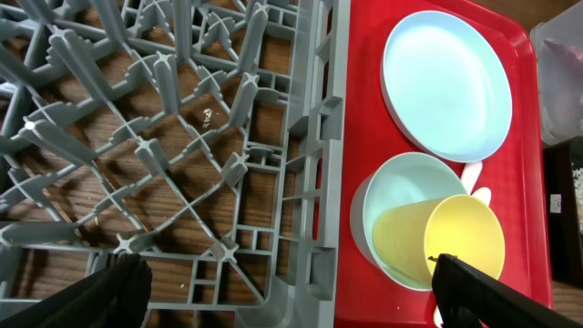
[INFO] direct distance the surface at [393, 267]–the surface at [231, 172]: 16.1 cm
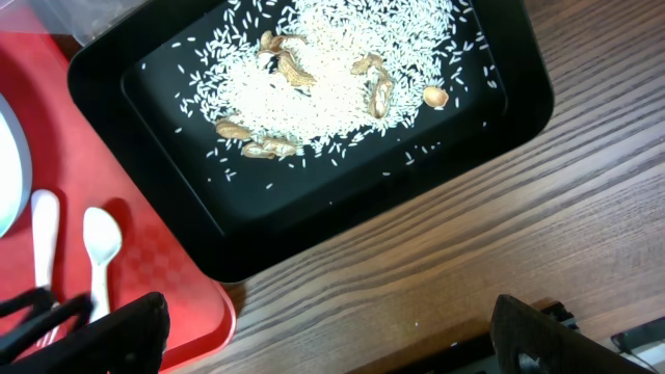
[INFO] direct distance the surface at [511, 348]–the surface at [149, 145]: 26.0 cm
